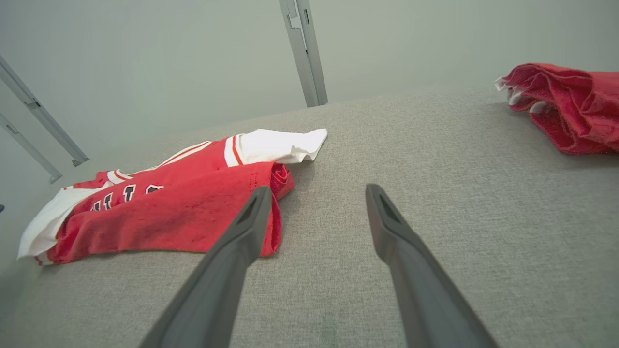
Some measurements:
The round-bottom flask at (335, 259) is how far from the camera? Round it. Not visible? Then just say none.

none

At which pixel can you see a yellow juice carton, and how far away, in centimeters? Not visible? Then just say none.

none

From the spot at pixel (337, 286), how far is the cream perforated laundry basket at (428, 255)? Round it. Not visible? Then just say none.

none

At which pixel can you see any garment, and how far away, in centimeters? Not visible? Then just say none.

(184, 203), 21 cm

